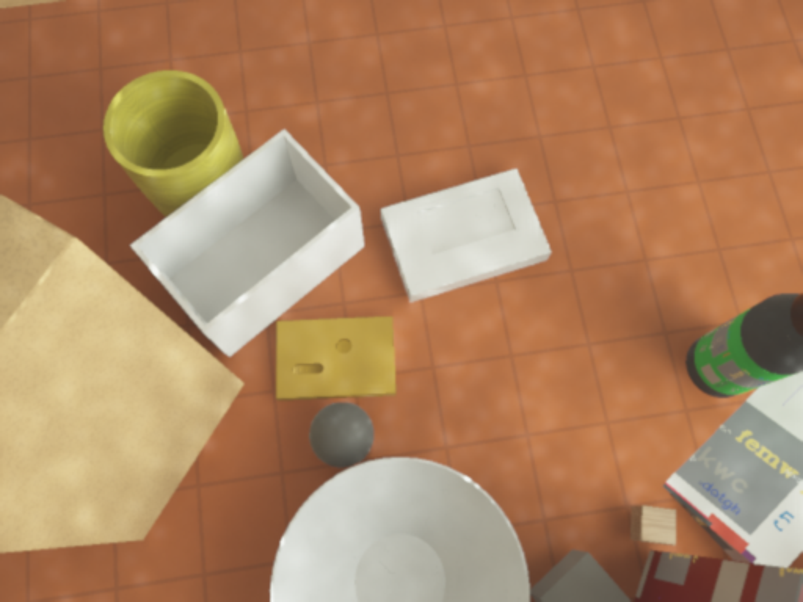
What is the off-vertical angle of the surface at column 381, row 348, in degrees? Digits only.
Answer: 90
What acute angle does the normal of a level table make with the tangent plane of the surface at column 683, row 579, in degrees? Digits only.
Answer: 0
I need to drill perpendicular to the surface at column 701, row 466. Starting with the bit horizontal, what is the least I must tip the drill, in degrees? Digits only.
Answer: 69
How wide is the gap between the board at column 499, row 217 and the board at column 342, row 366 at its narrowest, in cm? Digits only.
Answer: 1.7
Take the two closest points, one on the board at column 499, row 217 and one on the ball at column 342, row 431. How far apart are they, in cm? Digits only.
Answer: 8.1
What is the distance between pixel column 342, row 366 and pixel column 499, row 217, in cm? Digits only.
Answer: 14.8
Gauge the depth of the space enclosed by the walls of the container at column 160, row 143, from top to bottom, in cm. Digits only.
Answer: 7.9
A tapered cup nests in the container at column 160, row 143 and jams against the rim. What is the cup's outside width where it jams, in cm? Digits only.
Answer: 6.5
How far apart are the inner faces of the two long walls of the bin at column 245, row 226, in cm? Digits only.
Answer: 6.7
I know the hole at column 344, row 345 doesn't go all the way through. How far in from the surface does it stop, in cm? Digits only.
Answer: 0.4
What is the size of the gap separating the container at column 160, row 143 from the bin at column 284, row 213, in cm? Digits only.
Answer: 0.5
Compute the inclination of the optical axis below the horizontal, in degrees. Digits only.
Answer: 73
